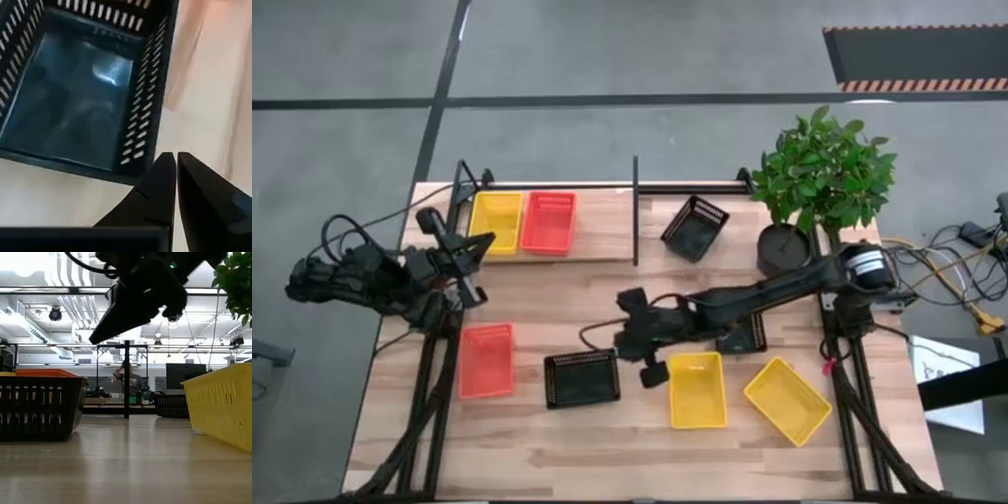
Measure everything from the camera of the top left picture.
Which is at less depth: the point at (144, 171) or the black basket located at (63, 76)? point at (144, 171)
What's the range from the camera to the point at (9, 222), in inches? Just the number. 7.5
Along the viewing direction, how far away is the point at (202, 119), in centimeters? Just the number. 24.7
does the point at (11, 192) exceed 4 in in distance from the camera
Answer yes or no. Yes.
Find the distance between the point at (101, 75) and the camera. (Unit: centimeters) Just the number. 23.9
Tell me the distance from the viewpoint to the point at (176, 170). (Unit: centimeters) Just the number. 9.0
